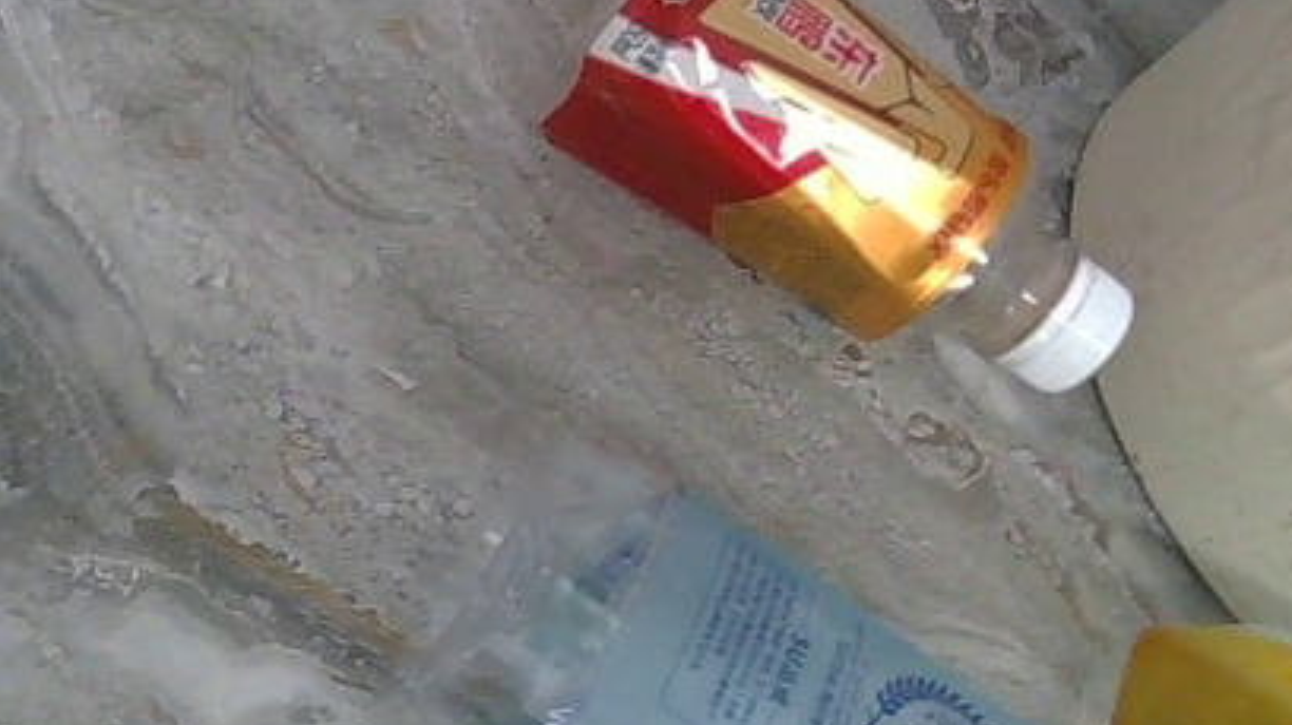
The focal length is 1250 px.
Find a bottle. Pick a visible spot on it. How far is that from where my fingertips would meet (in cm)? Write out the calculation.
Where the fingertips would meet: at (485, 706), depth ≈ 9.3 cm
Bottle: at (739, 96), depth ≈ 25.1 cm
Ahead = object depth - fingertip depth = 25.1 - 9.3 = 15.8 cm
Right of the fingertips ≈ 5.3 cm
Down from the fingertips ≈ -6.4 cm
Distance = sqrt(ahead^2 + right^2 + down^2) = sqrt(15.8^2 + 5.3^2 + (-6.4)^2) = 17.9 cm
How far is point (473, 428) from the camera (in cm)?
25.6
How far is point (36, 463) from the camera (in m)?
0.226
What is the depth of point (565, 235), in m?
0.285
